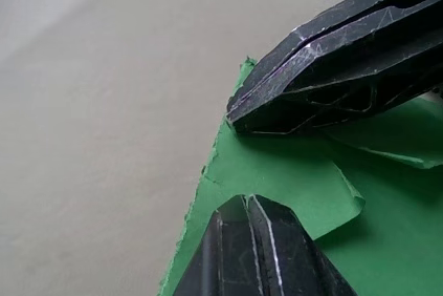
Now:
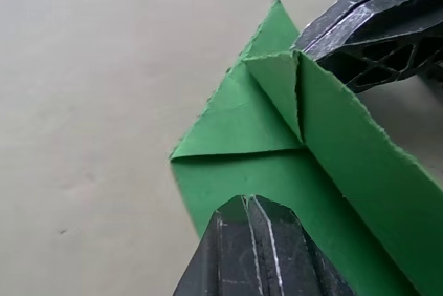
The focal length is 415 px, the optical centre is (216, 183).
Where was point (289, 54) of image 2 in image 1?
moved
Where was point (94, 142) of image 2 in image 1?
[67, 284]
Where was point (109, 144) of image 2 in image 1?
[84, 285]
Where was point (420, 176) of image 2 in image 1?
moved
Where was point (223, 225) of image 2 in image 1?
on the gripper
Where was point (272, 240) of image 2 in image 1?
on the gripper
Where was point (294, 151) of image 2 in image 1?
hidden
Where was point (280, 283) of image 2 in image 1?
on the gripper
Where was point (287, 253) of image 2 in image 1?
on the gripper
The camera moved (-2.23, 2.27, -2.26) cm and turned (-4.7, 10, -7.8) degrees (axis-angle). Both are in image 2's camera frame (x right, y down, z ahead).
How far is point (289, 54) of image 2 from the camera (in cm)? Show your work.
In image 1: it moved, so can't triangulate
Depth by eye ≈ 11.1 cm
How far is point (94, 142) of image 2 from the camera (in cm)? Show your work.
In image 1: (67, 284)
Lens distortion: small
With the camera's turn undone = (67, 284) rotated by (4.7, -10, 7.8) degrees = (-29, 228)
Parallax in x = -29 - 94 = -123 px
Pixels from centre = -29 - 216 = -245 px
Depth = (focal length * move right - pixels from centre * move ahead) / parallax = (415 * (-2.23) - (-245) * (-2.26)) / (-123) = (-925.45 - 553.7) / (-123) = -1479.15 / (-123) = 12.0 cm
